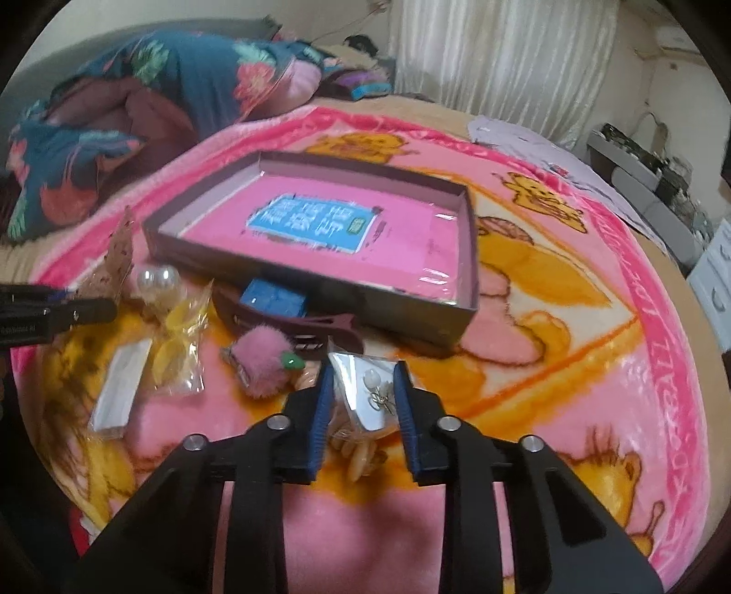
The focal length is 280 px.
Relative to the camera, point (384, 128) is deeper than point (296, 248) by 35 centimeters.
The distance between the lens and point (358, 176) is 35 centimeters.
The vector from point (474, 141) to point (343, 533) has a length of 90 centimeters.
